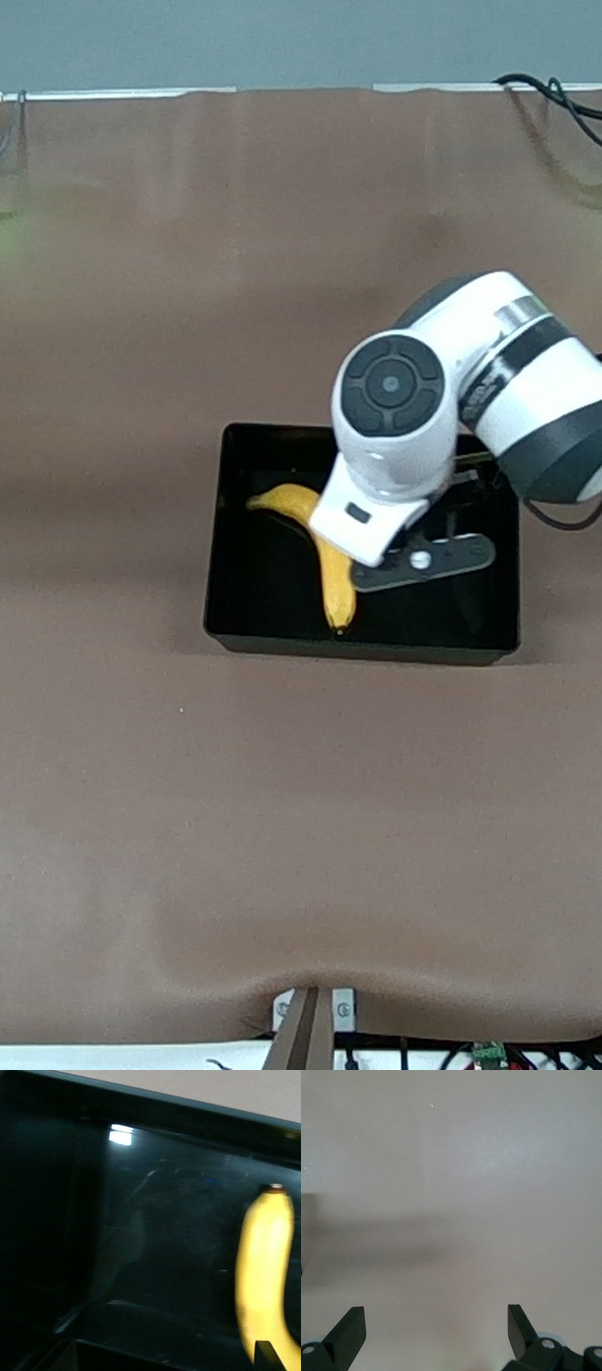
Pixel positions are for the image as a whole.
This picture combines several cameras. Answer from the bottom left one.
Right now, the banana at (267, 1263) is 10.8 cm from the gripper tips.
